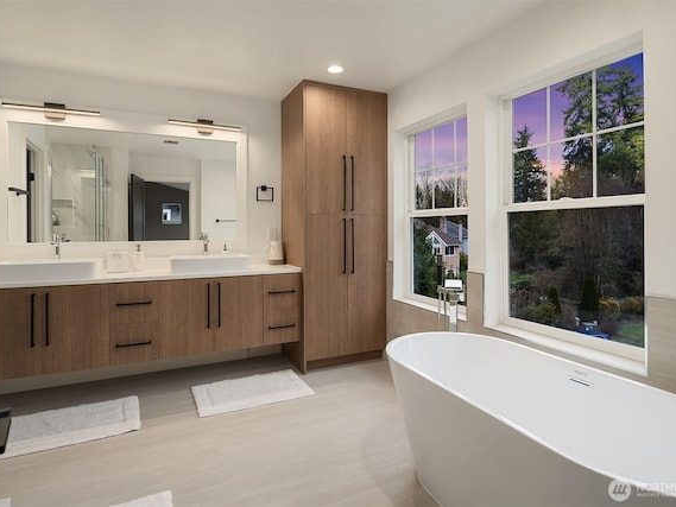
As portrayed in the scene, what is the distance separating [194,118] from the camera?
3.66m

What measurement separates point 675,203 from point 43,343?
367cm

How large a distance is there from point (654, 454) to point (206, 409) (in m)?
2.51

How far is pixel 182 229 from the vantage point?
11.9 feet

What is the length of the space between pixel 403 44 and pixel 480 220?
1.35m

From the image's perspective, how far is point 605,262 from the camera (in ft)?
7.19

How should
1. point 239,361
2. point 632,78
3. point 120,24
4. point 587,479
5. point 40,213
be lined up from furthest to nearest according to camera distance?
point 239,361, point 40,213, point 120,24, point 632,78, point 587,479

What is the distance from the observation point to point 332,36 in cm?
265

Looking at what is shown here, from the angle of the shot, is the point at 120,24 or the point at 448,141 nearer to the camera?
the point at 120,24

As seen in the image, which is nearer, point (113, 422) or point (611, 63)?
point (611, 63)

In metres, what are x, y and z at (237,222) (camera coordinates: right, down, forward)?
(-0.97, -0.30, 3.82)

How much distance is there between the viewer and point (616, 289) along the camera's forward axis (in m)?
2.15

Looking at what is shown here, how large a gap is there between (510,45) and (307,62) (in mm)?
1439

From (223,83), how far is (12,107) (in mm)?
1621

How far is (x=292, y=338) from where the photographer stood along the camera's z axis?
3.47m

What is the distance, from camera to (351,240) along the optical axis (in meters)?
3.61

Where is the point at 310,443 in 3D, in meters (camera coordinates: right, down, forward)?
(-0.16, 1.12, 2.35)

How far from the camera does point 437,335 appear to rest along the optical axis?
2456 millimetres

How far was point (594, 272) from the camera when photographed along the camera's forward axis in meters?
2.25

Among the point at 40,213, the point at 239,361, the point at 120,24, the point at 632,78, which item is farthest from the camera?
the point at 239,361

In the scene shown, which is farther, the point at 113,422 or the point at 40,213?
the point at 40,213

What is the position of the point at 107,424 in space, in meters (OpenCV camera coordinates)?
(-1.50, 1.11, 2.58)

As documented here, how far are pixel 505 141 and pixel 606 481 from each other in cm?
220
